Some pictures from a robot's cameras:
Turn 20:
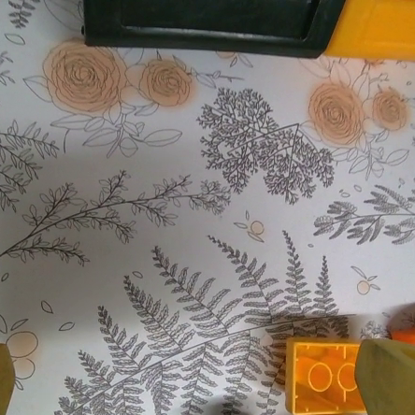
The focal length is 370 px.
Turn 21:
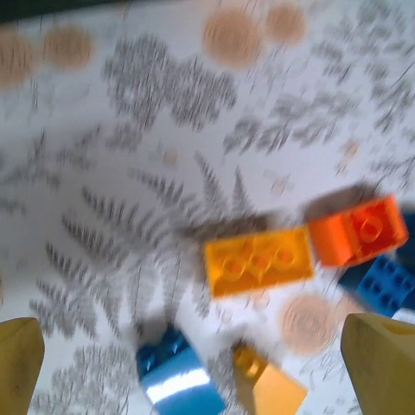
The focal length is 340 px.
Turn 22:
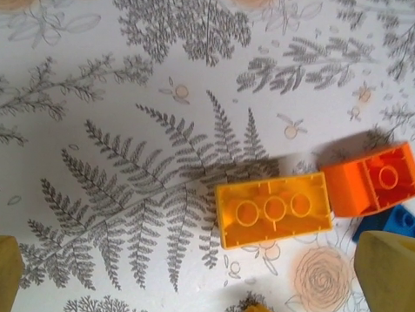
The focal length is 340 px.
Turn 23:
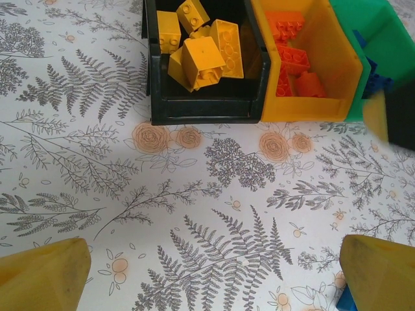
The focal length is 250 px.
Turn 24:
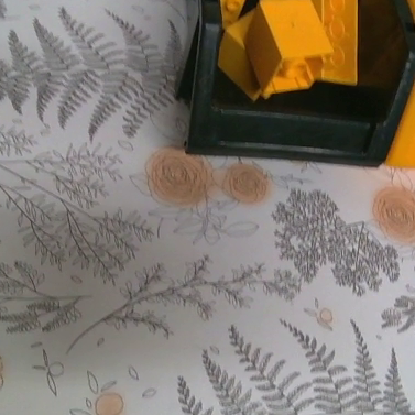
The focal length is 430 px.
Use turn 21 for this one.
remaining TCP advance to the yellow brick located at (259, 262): 3.6 inches
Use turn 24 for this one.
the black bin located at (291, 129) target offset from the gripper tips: 2.0 inches to the right; 0.5 inches up; 6.4 inches forward
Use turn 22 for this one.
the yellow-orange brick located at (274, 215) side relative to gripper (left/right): Right
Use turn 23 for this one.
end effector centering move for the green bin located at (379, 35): 10.1 inches to the right; 2.8 inches up
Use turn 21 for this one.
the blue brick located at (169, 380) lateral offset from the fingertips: 0.4 inches to the left
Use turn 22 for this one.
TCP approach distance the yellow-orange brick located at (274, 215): 2.9 inches
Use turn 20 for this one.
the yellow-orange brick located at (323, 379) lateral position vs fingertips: 2.6 inches to the right
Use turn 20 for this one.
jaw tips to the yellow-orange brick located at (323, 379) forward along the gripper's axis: 2.0 inches
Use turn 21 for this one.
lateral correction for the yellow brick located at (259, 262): 1.6 inches to the right
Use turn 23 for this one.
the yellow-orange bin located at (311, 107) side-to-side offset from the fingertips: 4.6 inches to the right
